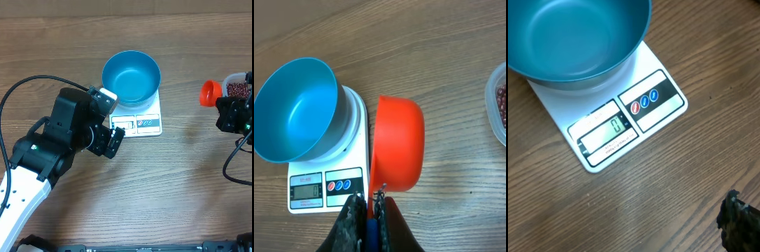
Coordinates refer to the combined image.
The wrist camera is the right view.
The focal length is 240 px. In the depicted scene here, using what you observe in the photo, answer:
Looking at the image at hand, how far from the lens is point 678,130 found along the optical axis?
1.024 ft

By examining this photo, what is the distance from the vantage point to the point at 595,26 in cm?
28.6

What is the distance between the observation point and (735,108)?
0.331 m

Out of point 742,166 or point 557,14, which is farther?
point 742,166

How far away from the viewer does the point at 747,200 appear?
0.995ft

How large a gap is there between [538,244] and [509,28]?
0.241 m

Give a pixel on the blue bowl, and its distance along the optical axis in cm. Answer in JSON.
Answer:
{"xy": [560, 36], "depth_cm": 27.7}

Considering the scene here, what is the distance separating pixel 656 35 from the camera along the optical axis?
0.343 meters

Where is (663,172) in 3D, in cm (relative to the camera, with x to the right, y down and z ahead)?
(3.5, 5.7, 29.7)

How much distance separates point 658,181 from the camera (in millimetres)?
293

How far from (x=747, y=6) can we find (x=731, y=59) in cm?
9.8

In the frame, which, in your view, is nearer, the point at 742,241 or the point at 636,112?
the point at 742,241

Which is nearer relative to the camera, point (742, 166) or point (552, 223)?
point (552, 223)

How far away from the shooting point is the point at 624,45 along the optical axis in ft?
0.880

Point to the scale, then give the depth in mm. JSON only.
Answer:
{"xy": [593, 114], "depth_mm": 280}

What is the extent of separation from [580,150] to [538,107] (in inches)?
3.28

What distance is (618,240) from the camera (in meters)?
0.271

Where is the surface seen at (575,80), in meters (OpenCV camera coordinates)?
(-0.051, -0.040, 0.202)

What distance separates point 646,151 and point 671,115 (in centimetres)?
5.4
